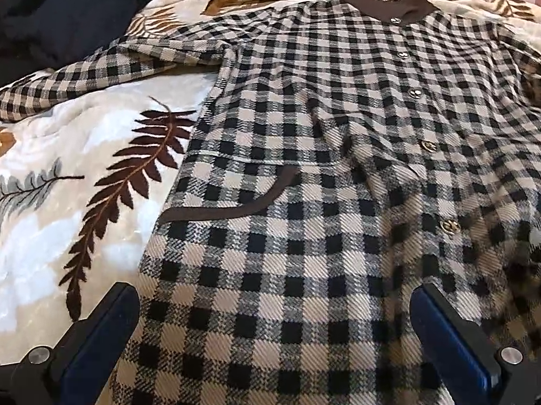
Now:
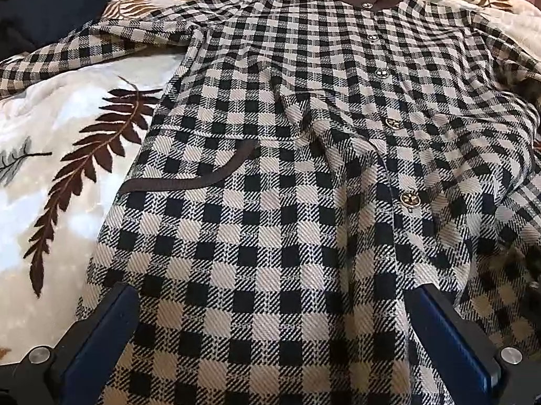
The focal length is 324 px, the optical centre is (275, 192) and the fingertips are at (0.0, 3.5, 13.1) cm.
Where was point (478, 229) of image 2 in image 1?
[515, 255]
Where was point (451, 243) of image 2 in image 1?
[490, 270]
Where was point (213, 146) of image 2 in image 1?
[253, 173]
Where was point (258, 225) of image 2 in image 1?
[304, 254]
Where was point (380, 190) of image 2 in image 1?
[426, 221]
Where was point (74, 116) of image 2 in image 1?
[106, 139]
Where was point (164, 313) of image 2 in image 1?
[213, 345]
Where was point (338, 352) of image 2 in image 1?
[384, 380]
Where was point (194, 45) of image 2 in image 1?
[227, 65]
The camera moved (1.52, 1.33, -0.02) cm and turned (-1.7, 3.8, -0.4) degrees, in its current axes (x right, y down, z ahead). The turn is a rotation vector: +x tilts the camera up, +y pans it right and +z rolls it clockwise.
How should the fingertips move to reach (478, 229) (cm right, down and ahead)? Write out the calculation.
Match in image 1: (515, 255)
Lens distortion: too large to triangulate
Estimated depth ≈ 17.9 cm
Right of the camera ≈ 13.2 cm
Down from the camera ≈ 2.4 cm
From the fingertips = (right, down, depth) − fingertips = (13.2, 2.4, 17.9) − (0.0, 3.5, 13.1) = (13.2, -1.1, 4.8) cm
Between the fingers? no
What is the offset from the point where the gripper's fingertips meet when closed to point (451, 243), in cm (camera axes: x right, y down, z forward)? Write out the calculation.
Match in image 1: (490, 270)
Lens distortion: too large to triangulate
Estimated depth ≈ 17.5 cm
Right of the camera ≈ 10.8 cm
Down from the camera ≈ 3.1 cm
From the fingertips = (right, down, depth) − fingertips = (10.8, 3.1, 17.5) − (0.0, 3.5, 13.1) = (10.8, -0.4, 4.4) cm
Between the fingers? no
